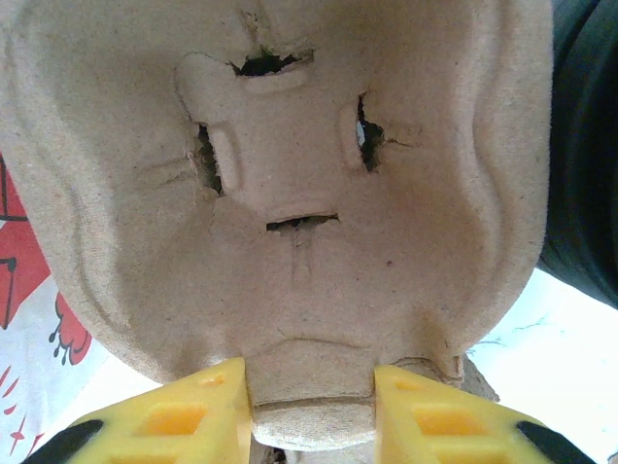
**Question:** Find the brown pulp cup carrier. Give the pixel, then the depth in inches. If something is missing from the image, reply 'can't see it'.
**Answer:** 290,193, 4.4 inches

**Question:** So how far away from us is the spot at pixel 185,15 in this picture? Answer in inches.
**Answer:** 3.2 inches

